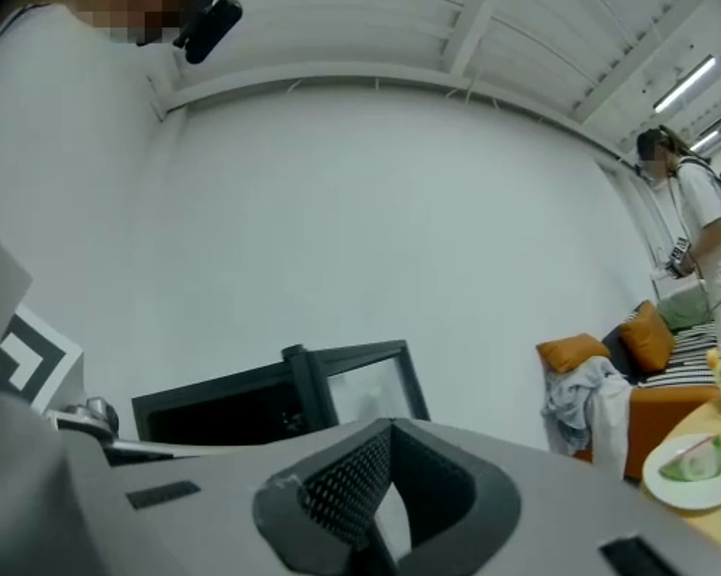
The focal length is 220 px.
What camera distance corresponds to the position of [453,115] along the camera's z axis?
1271mm

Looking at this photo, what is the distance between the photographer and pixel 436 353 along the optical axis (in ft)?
2.319

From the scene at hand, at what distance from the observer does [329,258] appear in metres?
0.793

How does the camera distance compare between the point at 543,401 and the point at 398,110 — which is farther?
the point at 398,110

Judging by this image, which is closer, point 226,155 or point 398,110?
point 226,155

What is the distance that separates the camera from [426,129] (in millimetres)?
1146

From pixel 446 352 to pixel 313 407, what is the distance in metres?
0.574

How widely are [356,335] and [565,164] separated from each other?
2.329m

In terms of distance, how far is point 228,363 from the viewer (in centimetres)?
64.0

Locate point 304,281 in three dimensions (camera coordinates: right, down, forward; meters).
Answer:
(-0.192, -0.024, 0.757)

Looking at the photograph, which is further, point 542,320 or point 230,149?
point 230,149

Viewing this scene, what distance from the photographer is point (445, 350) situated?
2.336 ft

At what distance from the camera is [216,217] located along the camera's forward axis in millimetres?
821

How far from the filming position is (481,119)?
131.9 cm

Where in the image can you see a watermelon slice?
[697, 465]

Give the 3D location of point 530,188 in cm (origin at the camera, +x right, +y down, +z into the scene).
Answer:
(105.1, -66.8, 110.2)

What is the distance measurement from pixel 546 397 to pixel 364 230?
1.043 meters

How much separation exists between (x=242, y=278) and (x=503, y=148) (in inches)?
68.32
